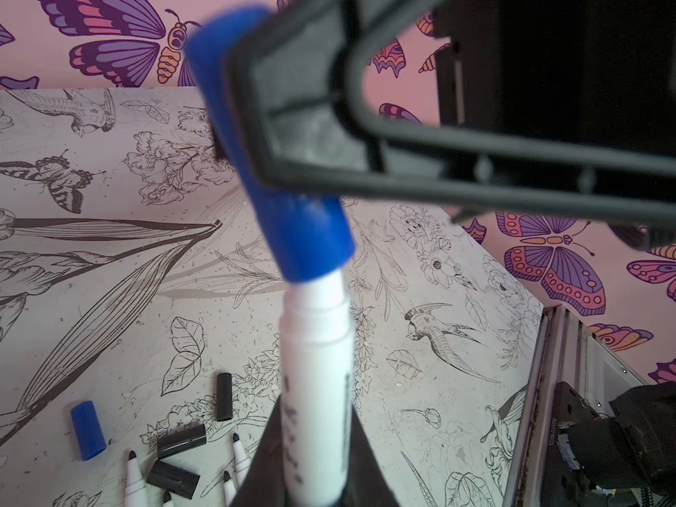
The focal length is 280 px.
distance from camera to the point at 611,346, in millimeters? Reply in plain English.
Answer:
Along the camera's viewing axis, the point at 611,346 is 618 mm out.
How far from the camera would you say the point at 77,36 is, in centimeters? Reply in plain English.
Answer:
Looking through the camera, the point at 77,36 is about 34.0 cm away.
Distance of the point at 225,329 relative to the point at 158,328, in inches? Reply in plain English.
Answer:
Measured in 3D, the distance from the point at 158,328 to the point at 225,329 is 2.4 in.
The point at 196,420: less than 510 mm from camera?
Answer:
Yes
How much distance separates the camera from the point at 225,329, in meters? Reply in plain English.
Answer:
The point at 225,329 appears at a camera distance of 0.283 m.
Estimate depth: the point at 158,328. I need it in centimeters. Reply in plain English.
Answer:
Seen from the camera, the point at 158,328 lies at a depth of 25.3 cm.
